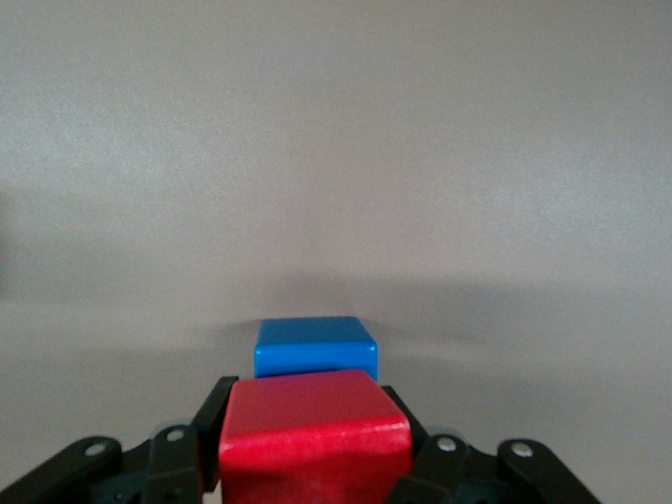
how far the blue cube located at (315,345) from the red block located at (313,433)
Tell me briefly.
Answer: About 55 mm apart.
Need depth of the point at (259,54) from the camera. Tell me briefly.
Answer: Maybe 198 mm.
From where this photo was taken, how far away is the red block located at (313,433)? Tell me briefly.
Answer: 110 mm from the camera.
